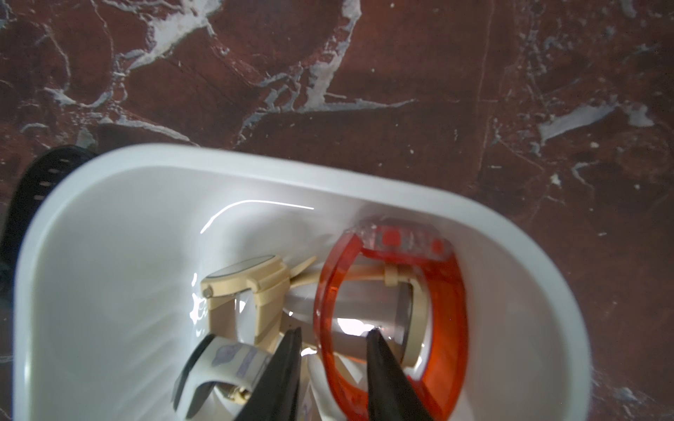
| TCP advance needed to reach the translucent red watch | 1.3 cm |
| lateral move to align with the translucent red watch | 2.4 cm right |
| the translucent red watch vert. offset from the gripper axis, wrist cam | 3.7 cm up |
